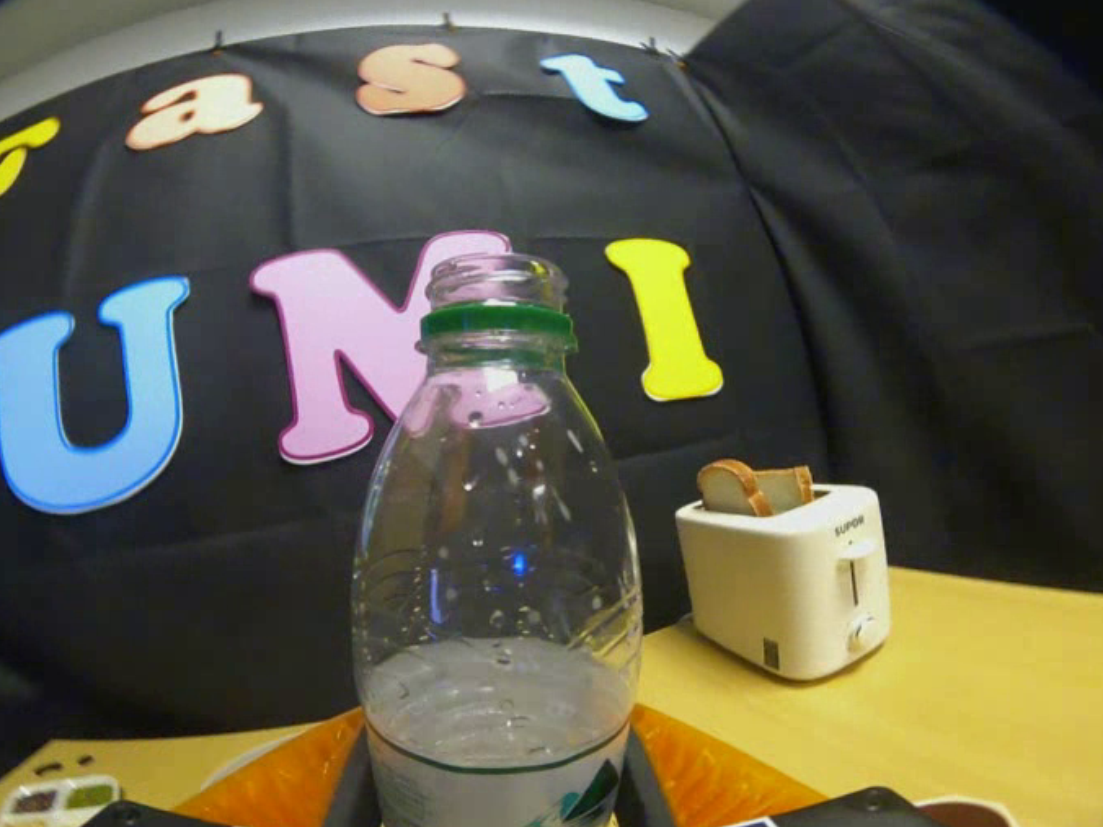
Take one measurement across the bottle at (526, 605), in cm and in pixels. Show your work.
Real span ≈ 5.8 cm
Opposite edges: (354, 605), (642, 605)
Apparent span = 642 - 354 = 288 px
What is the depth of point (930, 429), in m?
0.666
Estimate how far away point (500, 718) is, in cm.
9.0
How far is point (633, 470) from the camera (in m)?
0.687
